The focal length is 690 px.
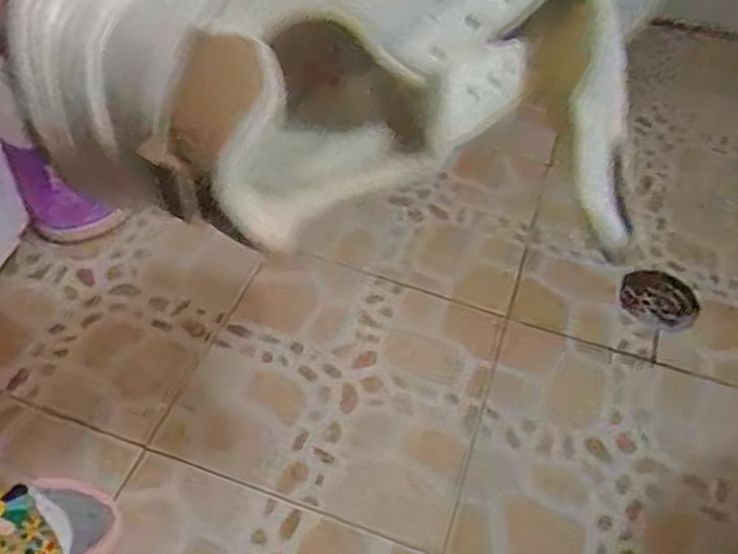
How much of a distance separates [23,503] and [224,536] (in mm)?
170

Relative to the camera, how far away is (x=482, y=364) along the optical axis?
0.75 metres

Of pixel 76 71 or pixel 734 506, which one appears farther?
pixel 734 506

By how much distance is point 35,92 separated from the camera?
0.679 feet

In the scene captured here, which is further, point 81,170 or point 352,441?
point 352,441

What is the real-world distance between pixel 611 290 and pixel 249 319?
42.8 cm

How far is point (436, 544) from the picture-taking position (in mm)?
624

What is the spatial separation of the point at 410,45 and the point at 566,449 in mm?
565

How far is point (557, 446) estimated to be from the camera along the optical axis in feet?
2.27

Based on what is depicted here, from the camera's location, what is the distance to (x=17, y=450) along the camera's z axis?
0.65 metres

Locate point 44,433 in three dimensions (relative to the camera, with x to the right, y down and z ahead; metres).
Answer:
(-0.314, 0.151, 0.663)

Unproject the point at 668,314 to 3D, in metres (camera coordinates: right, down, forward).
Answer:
(0.348, 0.043, 0.798)

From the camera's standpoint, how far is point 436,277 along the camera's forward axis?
828mm

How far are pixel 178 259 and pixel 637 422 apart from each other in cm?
54.5

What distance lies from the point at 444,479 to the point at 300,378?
18.1cm

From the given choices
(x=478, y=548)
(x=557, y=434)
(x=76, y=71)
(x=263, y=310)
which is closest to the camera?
(x=76, y=71)

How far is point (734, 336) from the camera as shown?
0.77 m

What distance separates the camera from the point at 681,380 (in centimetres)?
74.8

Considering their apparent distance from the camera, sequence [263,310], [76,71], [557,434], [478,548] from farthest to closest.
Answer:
[263,310]
[557,434]
[478,548]
[76,71]

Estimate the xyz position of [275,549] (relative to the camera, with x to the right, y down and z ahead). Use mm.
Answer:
(-83, 242, 609)

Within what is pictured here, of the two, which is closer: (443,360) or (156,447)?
(156,447)

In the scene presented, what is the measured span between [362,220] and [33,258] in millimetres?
390

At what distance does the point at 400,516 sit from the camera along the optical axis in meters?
0.64
